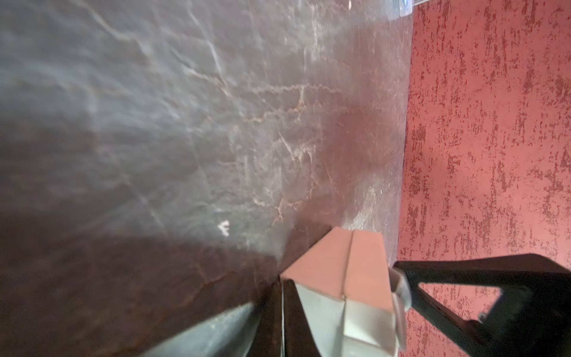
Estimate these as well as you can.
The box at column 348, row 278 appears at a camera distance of 9.3 centimeters.
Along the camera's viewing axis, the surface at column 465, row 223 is 49.2 centimeters out.
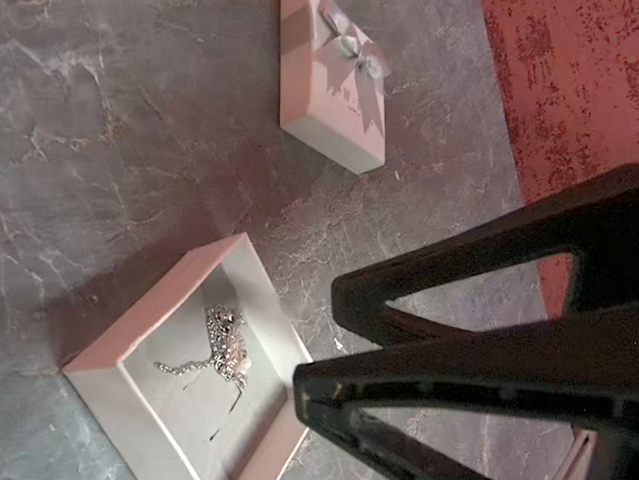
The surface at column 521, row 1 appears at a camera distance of 63.4 centimeters.
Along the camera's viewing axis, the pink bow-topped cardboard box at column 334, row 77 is 28.3 centimeters out.
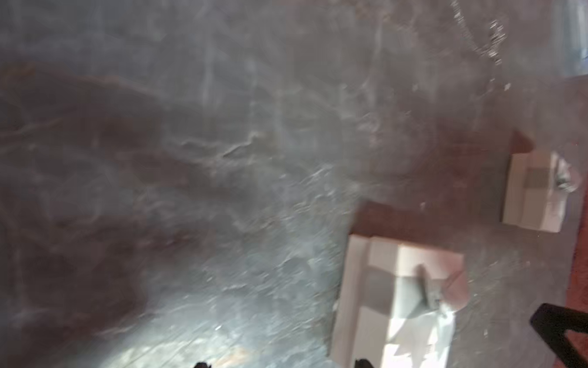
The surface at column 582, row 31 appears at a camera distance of 43.9 centimeters.
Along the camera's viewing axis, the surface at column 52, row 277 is 8.9 centimeters out.
